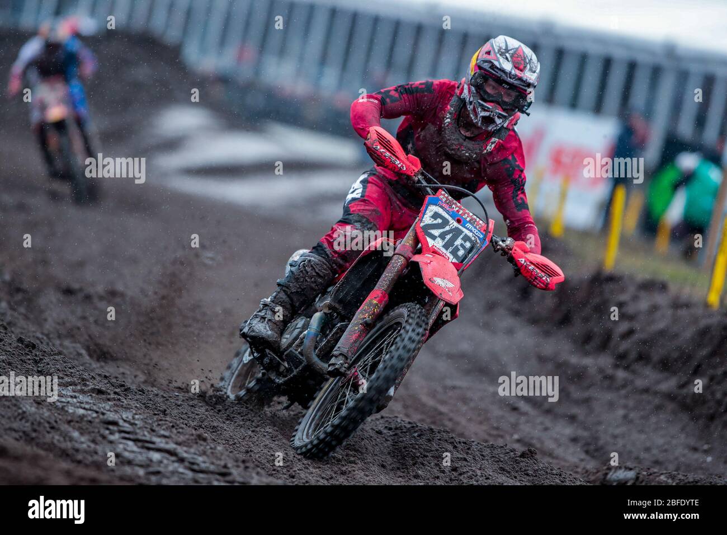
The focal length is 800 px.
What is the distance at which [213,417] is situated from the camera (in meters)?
5.04

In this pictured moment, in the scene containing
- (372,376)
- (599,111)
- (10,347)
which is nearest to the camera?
(372,376)

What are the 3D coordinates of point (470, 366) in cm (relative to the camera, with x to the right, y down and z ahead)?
(117, 109, 879)

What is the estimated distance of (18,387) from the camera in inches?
179

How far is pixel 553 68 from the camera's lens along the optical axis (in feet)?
50.6

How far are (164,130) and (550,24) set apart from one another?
8810 millimetres

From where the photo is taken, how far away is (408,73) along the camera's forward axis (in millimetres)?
17719

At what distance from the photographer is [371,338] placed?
4750mm

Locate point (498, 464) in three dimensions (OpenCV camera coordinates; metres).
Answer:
(0.89, 1.30, 5.31)

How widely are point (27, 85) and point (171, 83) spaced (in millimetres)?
9188

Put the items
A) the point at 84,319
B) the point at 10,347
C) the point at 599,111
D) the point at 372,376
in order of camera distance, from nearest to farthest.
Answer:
the point at 372,376, the point at 10,347, the point at 84,319, the point at 599,111

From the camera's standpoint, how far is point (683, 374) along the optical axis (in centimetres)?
730

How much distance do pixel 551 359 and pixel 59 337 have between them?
5.03 m

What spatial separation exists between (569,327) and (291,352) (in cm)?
526

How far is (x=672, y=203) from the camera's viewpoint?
12.4 meters

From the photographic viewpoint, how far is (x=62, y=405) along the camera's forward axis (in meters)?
4.46

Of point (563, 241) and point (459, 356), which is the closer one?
point (459, 356)

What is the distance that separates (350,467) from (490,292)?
265 inches

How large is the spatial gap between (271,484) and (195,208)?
30.6ft

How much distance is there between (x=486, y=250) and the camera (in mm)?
12172

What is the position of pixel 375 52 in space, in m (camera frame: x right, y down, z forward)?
(0.28, -4.96, 18.48)

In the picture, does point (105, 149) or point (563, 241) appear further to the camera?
point (105, 149)

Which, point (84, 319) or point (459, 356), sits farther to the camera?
point (459, 356)
